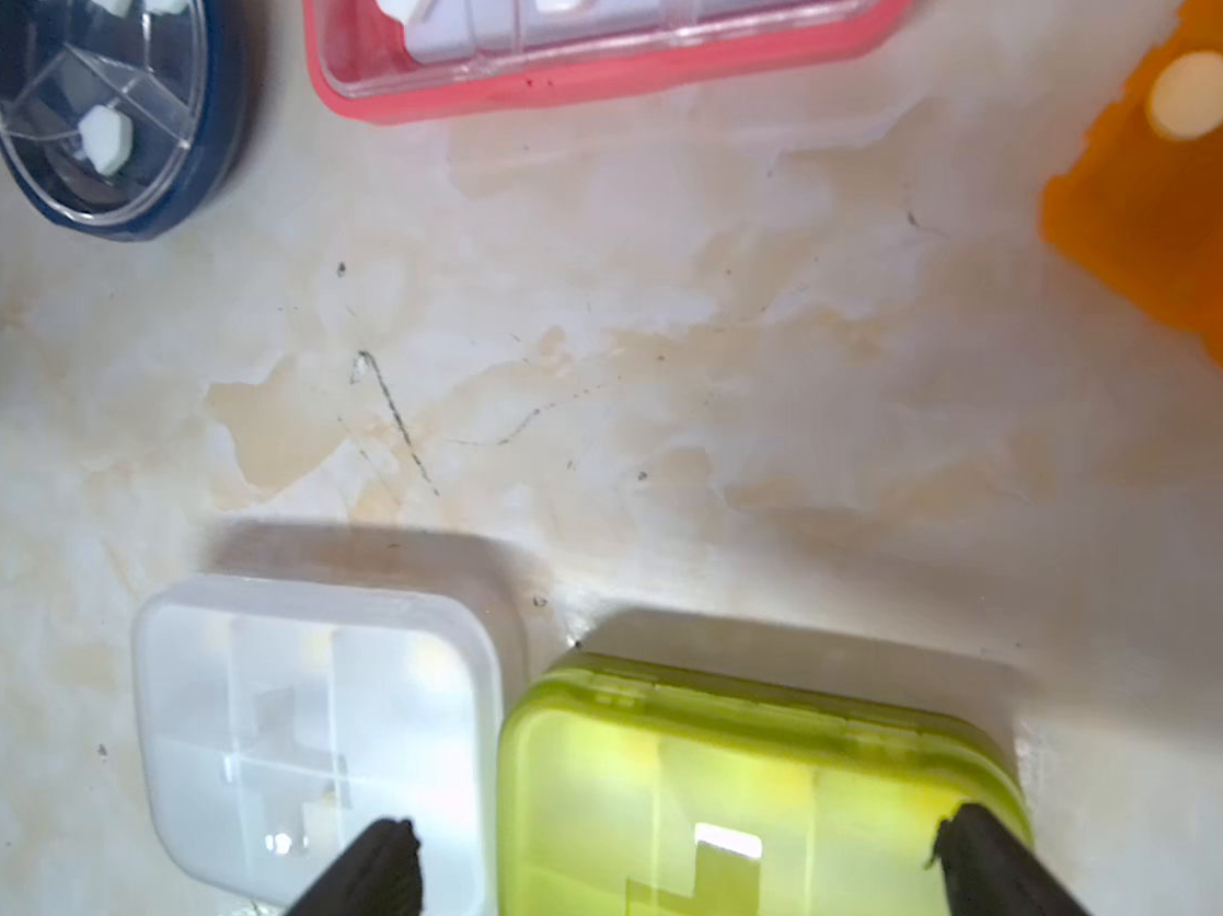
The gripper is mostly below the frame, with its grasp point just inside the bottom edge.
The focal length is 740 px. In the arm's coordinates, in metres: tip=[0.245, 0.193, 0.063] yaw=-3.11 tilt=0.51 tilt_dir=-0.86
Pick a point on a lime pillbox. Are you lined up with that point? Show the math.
Lime pillbox: at (749, 864)
Spot straight below the gripper: (760, 731)
Error right in the picture ≈ -0.001 m
Error up in the picture ≈ -0.022 m
Picture right, in the arm's axes = (cos(yaw), sin(yaw)) = (cos(-3.11), sin(-3.11)) = (-1.000, -0.032)
Picture up, in the arm's axes = (-sin(yaw), cos(yaw)) = (0.032, -1.000)
Move = error right × picture right + error up × picture up = -0.001 × (-1.000, -0.032) + (-0.022) × (0.032, -1.000) = (0.000, 0.022) m
New position = tip + move = (0.245, 0.193) + (0.000, 0.022) = (0.245, 0.215) m
Length of the move = √(0.000² + 0.022²) = 0.022 m
Lined up (within 0.02 m)? 0.022 ≥ 0.02, so no
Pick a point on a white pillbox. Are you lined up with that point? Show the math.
White pillbox: at (313, 729)
Spot straight below the gripper: (760, 731)
Error right in the picture ≈ -0.098 m
Error up in the picture ≈ -0.013 m
Picture right, in the arm's axes = (cos(yaw), sin(yaw)) = (cos(-3.11), sin(-3.11)) = (-1.000, -0.032)
Picture up, in the arm's axes = (-sin(yaw), cos(yaw)) = (0.032, -1.000)
Move = error right × picture right + error up × picture up = -0.098 × (-1.000, -0.032) + (-0.013) × (0.032, -1.000) = (0.098, 0.016) m
New position = tip + move = (0.245, 0.193) + (0.098, 0.016) = (0.343, 0.209) m
Length of the move = √(0.098² + 0.016²) = 0.099 m
Lined up (within 0.02 m)? 0.099 ≥ 0.02, so no
